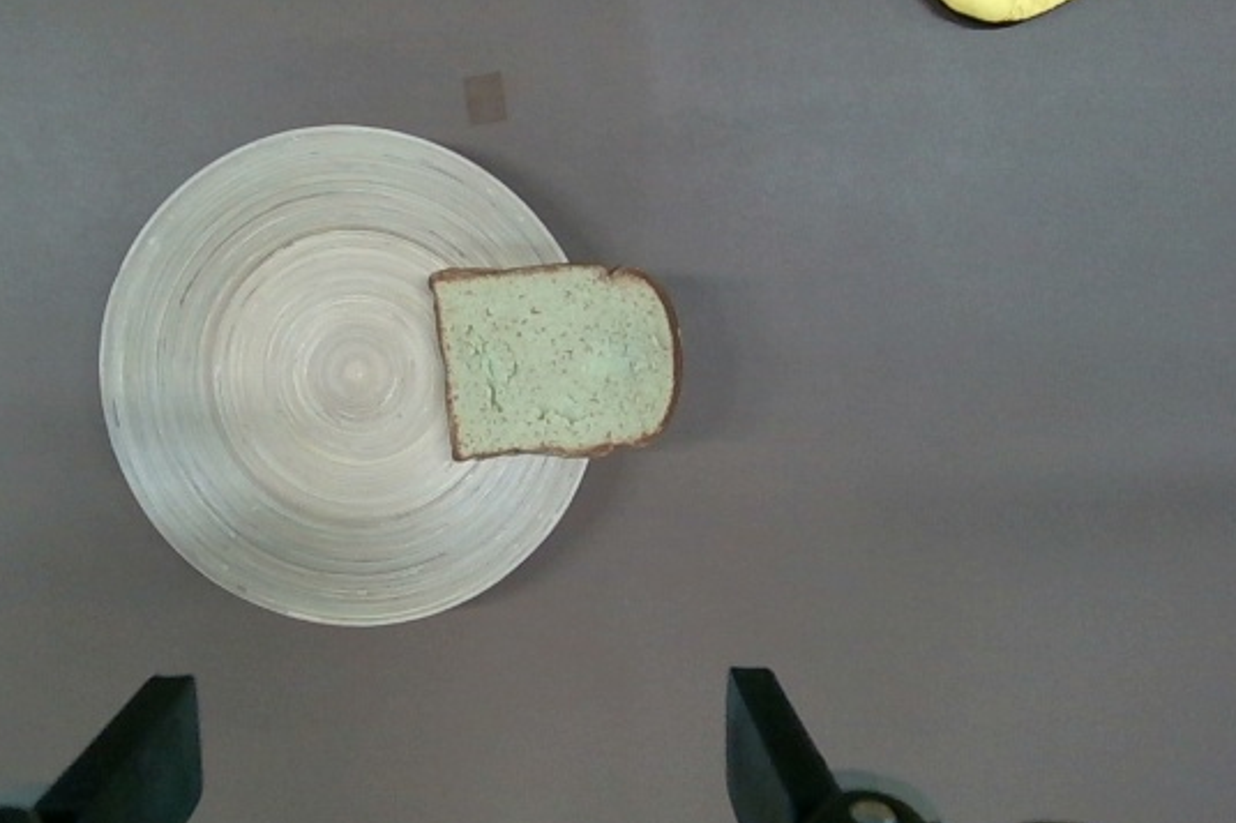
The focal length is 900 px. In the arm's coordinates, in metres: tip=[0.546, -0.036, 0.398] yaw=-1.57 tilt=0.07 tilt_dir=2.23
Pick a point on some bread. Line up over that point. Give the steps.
Bread: at (556, 363)
Where the gripper would land: (538, 378)
Offset right in the picture ≈ 0.011 m
Offset up in the picture ≈ 0.010 m
Picture right, in the arm's axes = (cos(yaw), sin(yaw)) = (cos(-1.57), sin(-1.57)) = (0.001, -1.000)
Picture up, in the arm's axes = (-sin(yaw), cos(yaw)) = (1.000, 0.001)
Move = offset right × picture right + offset up × picture up = 0.011 × (0.001, -1.000) + 0.010 × (1.000, 0.001) = (0.010, -0.011) m
Goal = tip + move = (0.546, -0.036) + (0.010, -0.011) = (0.556, -0.047) m
Length of the move = √(0.010² + (-0.011)²) = 0.015 m
Lined up before moving (within 0.02 m)? 0.015 < 0.02, so yes
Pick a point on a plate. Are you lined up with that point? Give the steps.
Plate: at (275, 376)
Where the gripper would land: (538, 378)
Offset right in the picture ≈ -0.168 m
Offset up in the picture ≈ -0.002 m
Picture right, in the arm's axes = (cos(yaw), sin(yaw)) = (cos(-1.57), sin(-1.57)) = (0.001, -1.000)
Picture up, in the arm's axes = (-sin(yaw), cos(yaw)) = (1.000, 0.001)
Move = offset right × picture right + offset up × picture up = -0.168 × (0.001, -1.000) + (-0.002) × (1.000, 0.001) = (-0.002, 0.168) m
Goal = tip + move = (0.546, -0.036) + (-0.002, 0.168) = (0.544, 0.132) m
Length of the move = √((-0.002)² + 0.168²) = 0.168 m
Lined up (within 0.02 m)? 0.168 ≥ 0.02, so no
